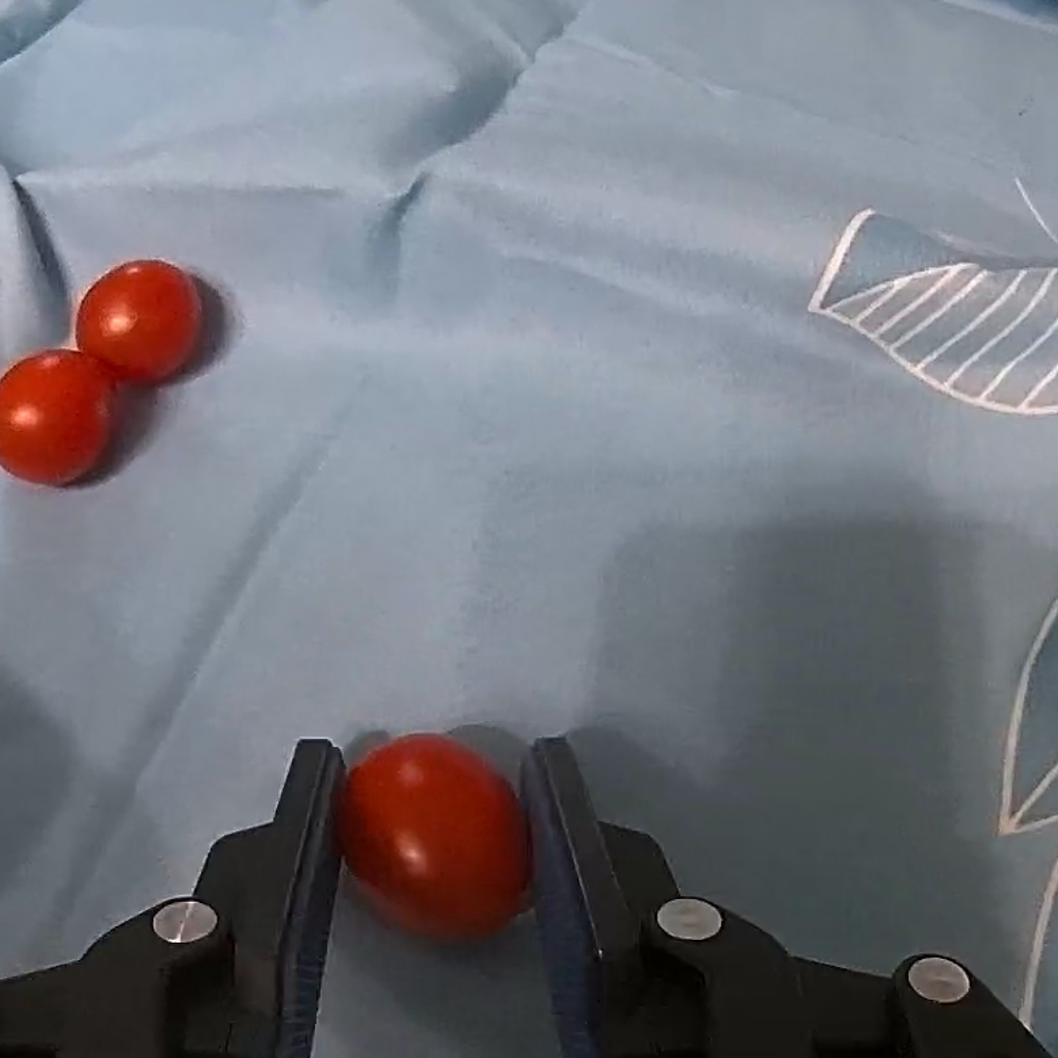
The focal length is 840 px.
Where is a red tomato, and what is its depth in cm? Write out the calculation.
Pixel: (432, 827)
Edge pixels: (366, 890), (510, 788)
Apparent span = sqrt((510 - 366)**2 + (890 - 788)**2) = 176 px
Actual span ~ 2.4 cm
Depth = focal length * actual span / apparent span = 840 * 2.4 / 176 = 11.5 cm
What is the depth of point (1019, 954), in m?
0.10
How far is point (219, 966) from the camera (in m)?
0.07
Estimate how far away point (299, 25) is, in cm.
20.4
